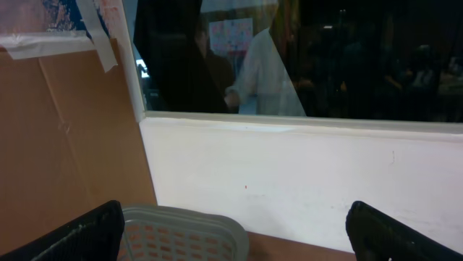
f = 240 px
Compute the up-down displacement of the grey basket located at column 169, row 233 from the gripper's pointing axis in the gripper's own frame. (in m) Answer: Around 0.307m down, I think.
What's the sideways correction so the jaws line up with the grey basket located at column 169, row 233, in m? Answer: Around 0.124m left.
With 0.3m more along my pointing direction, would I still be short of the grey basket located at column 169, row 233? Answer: no
